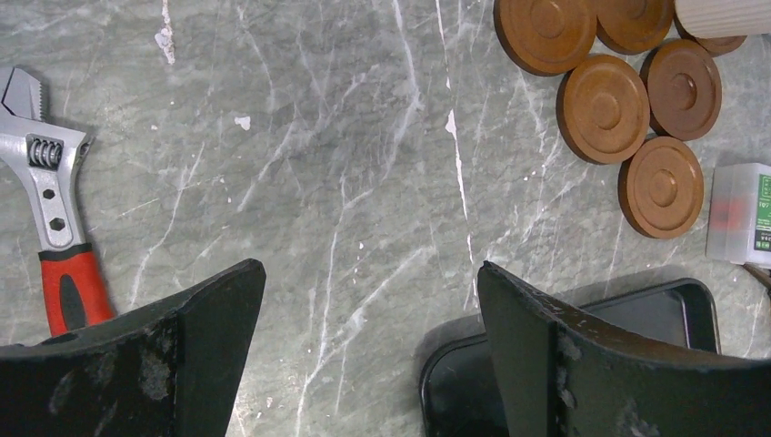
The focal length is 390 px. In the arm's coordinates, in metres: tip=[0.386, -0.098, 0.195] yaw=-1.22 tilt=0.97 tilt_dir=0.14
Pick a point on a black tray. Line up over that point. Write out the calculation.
Black tray: at (665, 311)
Going straight down, the gripper lands at: (313, 253)
Error right in the image ≈ 0.383 m
Error up in the image ≈ -0.065 m
Image right, in the arm's axes = (cos(yaw), sin(yaw)) = (cos(-1.22), sin(-1.22)) = (0.344, -0.939)
Image up, in the arm's axes = (-sin(yaw), cos(yaw)) = (0.939, 0.344)
Move = error right × image right + error up × image up = 0.383 × (0.344, -0.939) + (-0.065) × (0.939, 0.344) = (0.071, -0.382) m
New position = tip + move = (0.386, -0.098) + (0.071, -0.382) = (0.457, -0.480) m
Length of the move = √(0.071² + (-0.382)²) = 0.389 m
Lined up to begin with (within 0.02 m)? 0.389 ≥ 0.02, so no
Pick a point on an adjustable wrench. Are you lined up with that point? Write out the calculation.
Adjustable wrench: at (44, 149)
Going straight down, the gripper lands at: (313, 253)
Error right in the image ≈ -0.181 m
Error up in the image ≈ 0.069 m
Image right, in the arm's axes = (cos(yaw), sin(yaw)) = (cos(-1.22), sin(-1.22)) = (0.344, -0.939)
Image up, in the arm's axes = (-sin(yaw), cos(yaw)) = (0.939, 0.344)
Move = error right × image right + error up × image up = -0.181 × (0.344, -0.939) + 0.069 × (0.939, 0.344) = (0.003, 0.194) m
New position = tip + move = (0.386, -0.098) + (0.003, 0.194) = (0.389, 0.096) m
Length of the move = √(0.003² + 0.194²) = 0.194 m
Lined up (within 0.02 m)? 0.194 ≥ 0.02, so no
